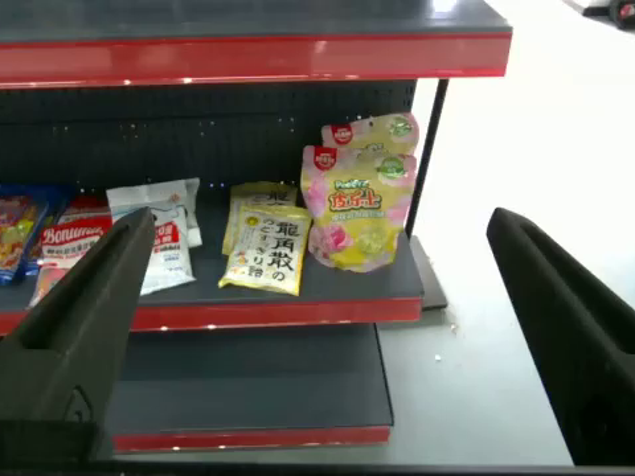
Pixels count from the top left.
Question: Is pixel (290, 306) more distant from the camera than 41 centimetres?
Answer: Yes.

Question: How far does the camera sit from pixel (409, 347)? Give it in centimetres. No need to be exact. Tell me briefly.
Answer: Roughly 133 centimetres from the viewpoint.

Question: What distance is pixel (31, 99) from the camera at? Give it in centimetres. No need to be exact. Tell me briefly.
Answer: It's roughly 72 centimetres from the lens.

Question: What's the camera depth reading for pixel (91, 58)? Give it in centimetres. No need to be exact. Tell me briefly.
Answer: Depth: 38 centimetres.

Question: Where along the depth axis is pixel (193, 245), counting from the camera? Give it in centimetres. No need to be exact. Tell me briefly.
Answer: That's 75 centimetres.

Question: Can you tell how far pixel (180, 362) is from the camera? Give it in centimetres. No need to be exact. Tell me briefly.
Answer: Roughly 106 centimetres from the viewpoint.

